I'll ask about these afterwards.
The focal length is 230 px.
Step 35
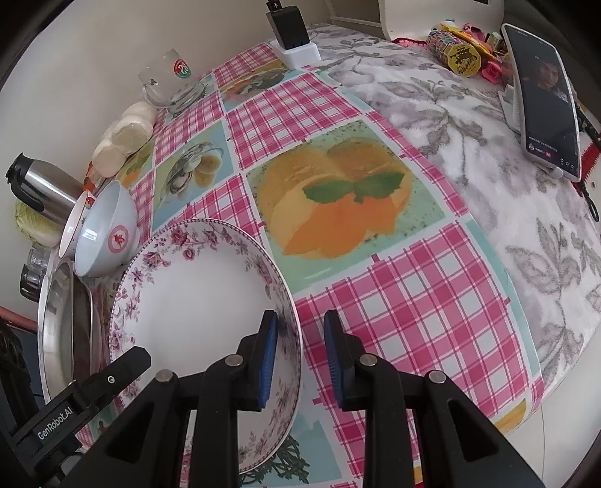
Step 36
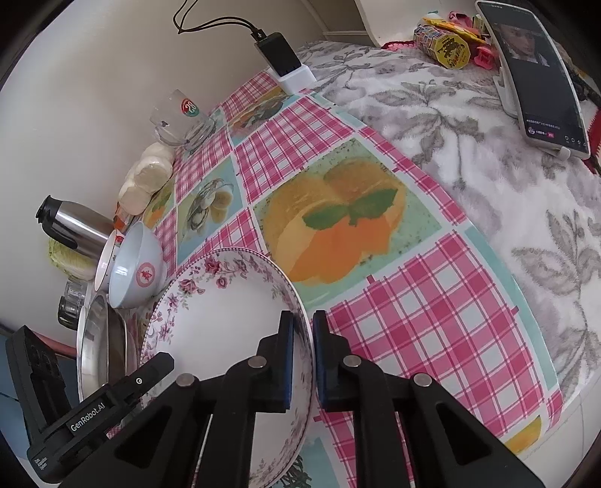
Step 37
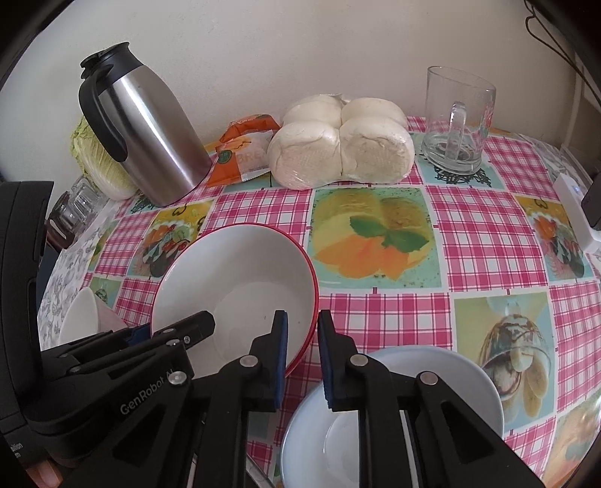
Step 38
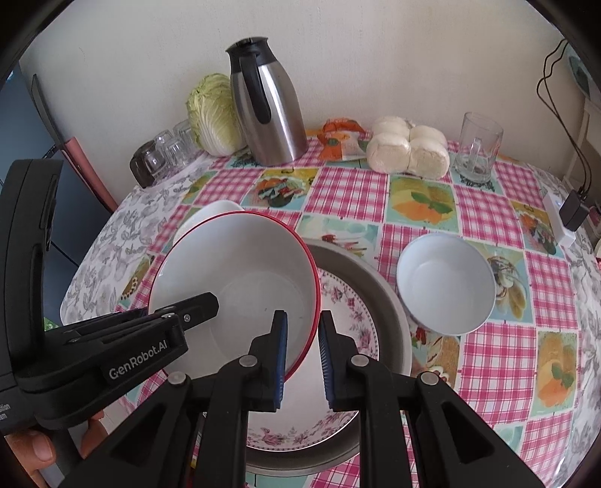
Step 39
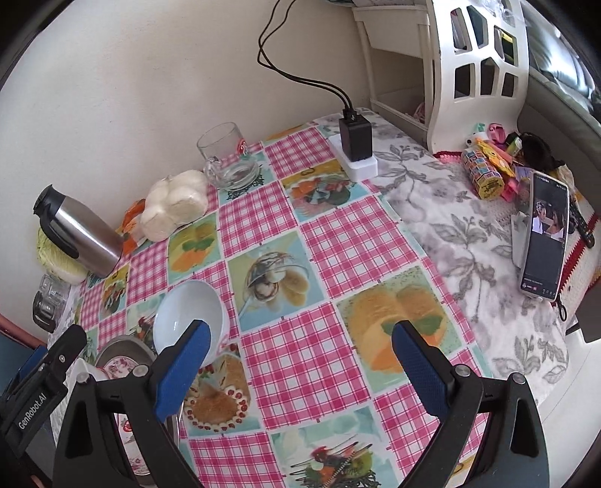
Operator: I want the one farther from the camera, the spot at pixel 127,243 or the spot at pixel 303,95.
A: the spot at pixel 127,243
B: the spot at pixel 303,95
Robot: B: the spot at pixel 303,95
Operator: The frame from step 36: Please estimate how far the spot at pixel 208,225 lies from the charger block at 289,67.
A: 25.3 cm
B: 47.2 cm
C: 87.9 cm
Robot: A: 25.3 cm
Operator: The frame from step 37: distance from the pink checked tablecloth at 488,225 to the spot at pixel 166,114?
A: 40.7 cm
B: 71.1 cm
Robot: A: 40.7 cm
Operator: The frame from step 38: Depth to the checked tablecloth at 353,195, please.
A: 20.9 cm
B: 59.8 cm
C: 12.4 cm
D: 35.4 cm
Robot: D: 35.4 cm
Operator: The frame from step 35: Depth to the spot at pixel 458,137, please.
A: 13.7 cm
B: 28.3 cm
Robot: A: 13.7 cm
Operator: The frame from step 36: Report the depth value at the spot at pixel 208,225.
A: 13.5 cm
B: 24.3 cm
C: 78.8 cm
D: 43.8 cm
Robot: B: 24.3 cm
